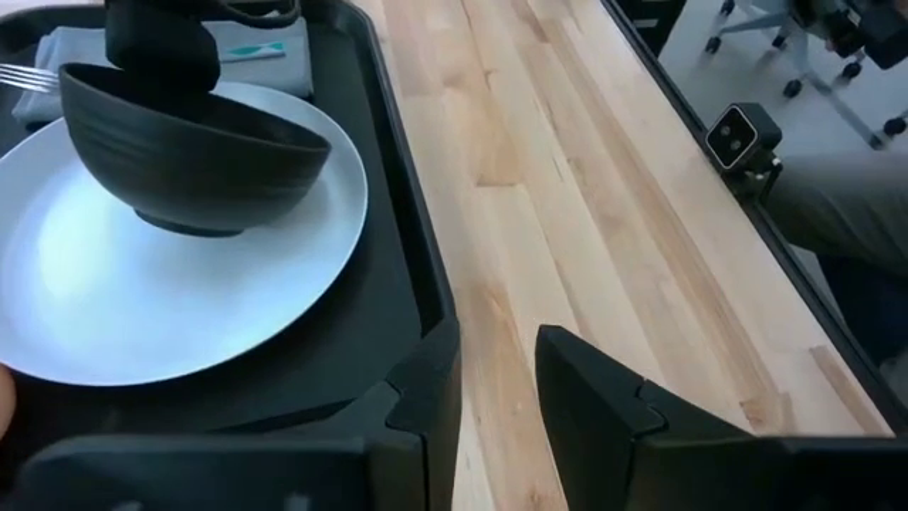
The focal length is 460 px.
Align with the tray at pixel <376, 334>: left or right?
The tray at pixel <376, 334>? left.
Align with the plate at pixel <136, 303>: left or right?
The plate at pixel <136, 303>? left.
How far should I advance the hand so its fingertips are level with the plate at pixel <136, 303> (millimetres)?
Approx. 170 millimetres.
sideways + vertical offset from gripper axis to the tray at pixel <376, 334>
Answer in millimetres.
Move 64 millimetres left and 95 millimetres down.
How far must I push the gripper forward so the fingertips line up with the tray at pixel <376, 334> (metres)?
I'd say 0.172 metres.
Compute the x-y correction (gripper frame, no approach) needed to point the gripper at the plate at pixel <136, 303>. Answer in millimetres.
It's 219 millimetres left and 73 millimetres down.
